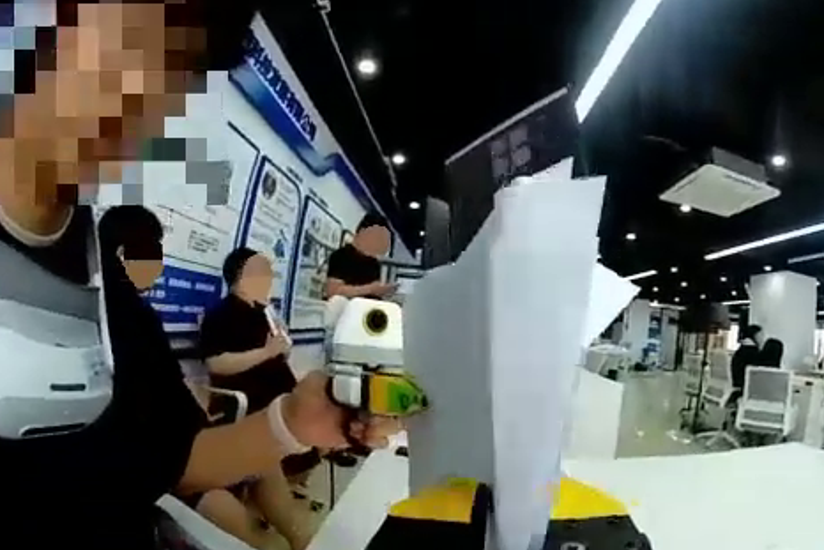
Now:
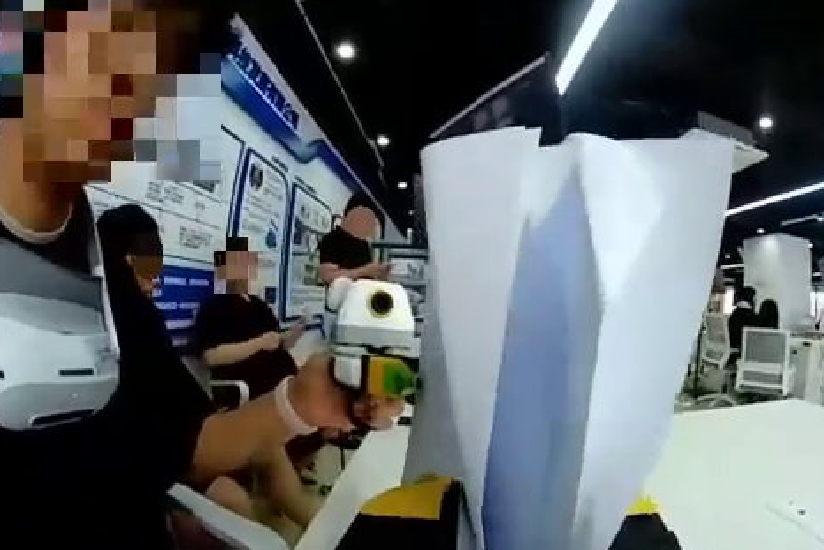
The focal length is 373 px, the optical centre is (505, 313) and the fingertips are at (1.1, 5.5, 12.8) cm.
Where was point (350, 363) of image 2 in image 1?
[349, 381]
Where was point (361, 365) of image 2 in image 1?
[361, 383]
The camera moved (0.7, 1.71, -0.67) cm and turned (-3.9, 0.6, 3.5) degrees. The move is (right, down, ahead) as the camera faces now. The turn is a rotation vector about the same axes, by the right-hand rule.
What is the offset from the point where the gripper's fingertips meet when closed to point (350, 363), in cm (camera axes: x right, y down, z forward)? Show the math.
Match in image 1: (349, 381)
Lens distortion: too large to triangulate
Depth by eye ≈ 29.6 cm
Right of the camera ≈ -13.2 cm
Down from the camera ≈ 4.3 cm
Offset = (right, down, depth) - fingertips = (-13.2, 4.3, 29.6) - (1.1, 5.5, 12.8) = (-14.3, -1.2, 16.8) cm
Between the fingers? no
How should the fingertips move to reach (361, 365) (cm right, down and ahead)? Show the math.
Match in image 1: (361, 383)
Lens distortion: too large to triangulate
Depth by eye ≈ 29.3 cm
Right of the camera ≈ -12.1 cm
Down from the camera ≈ 4.4 cm
Offset = (right, down, depth) - fingertips = (-12.1, 4.4, 29.3) - (1.1, 5.5, 12.8) = (-13.2, -1.1, 16.5) cm
Between the fingers? no
